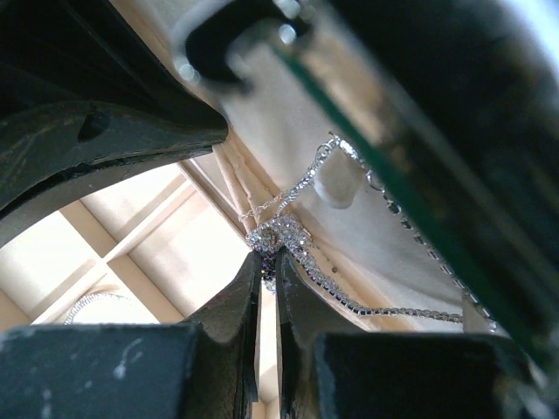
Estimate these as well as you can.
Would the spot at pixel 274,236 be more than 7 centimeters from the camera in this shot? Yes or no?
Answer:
Yes
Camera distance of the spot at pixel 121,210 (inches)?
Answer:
Approx. 9.3 inches
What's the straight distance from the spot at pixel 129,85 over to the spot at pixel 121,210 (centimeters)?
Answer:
Approx. 15.1 centimeters
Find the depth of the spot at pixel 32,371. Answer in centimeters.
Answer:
Approx. 3.1 centimeters
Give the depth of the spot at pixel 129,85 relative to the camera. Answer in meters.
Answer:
Approx. 0.105 meters
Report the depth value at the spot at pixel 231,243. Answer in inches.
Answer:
Approx. 9.6 inches
